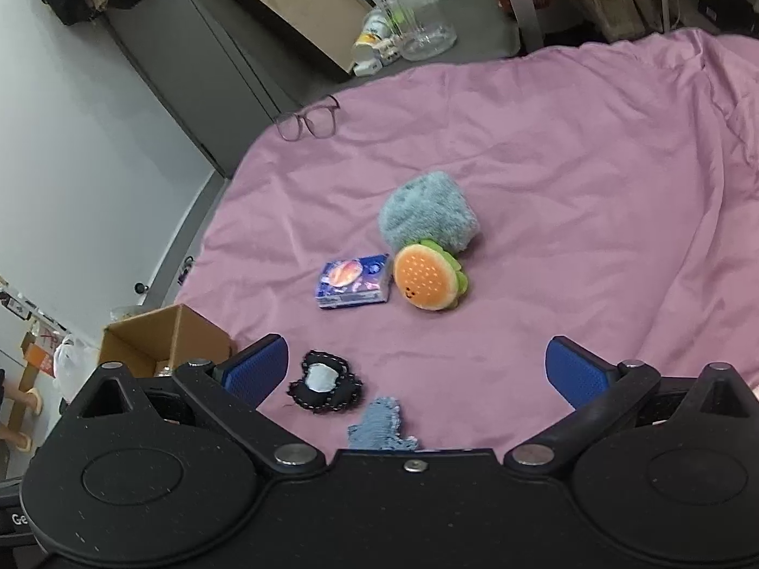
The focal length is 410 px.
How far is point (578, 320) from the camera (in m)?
0.277
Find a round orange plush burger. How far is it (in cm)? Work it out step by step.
Position in the image: (432, 280)
Edges: (399, 253), (457, 301)
Size in pixels = √((457 - 399)² + (301 - 253)²) = 75 px
Real size ≈ 6.3 cm
Distance from the camera = focal length · real size / size in pixels = 410 · 6.3 / 75 = 34.4 cm
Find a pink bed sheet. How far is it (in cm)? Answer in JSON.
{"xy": [642, 187], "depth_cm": 32.4}
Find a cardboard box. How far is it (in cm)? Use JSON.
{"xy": [149, 341], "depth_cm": 39.2}
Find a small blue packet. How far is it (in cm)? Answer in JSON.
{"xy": [348, 283], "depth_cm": 37.8}
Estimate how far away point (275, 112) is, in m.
1.357
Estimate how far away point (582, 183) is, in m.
0.355
